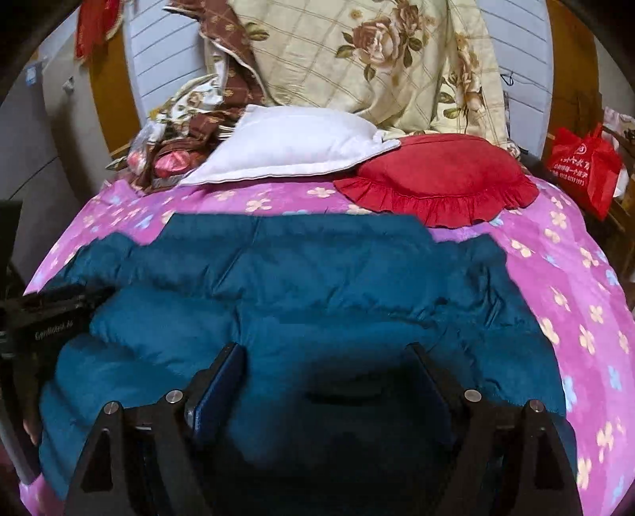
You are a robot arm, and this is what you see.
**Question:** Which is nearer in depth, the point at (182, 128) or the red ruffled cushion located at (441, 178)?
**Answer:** The red ruffled cushion located at (441, 178)

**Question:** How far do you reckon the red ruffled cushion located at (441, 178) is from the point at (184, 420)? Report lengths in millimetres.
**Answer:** Around 379 millimetres

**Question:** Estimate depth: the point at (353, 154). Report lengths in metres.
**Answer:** Around 0.368 metres

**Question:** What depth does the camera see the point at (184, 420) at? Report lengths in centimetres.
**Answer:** Around 6.0 centimetres

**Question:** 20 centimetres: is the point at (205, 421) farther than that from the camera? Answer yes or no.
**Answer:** No

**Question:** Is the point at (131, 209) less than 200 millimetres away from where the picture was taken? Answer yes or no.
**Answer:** No

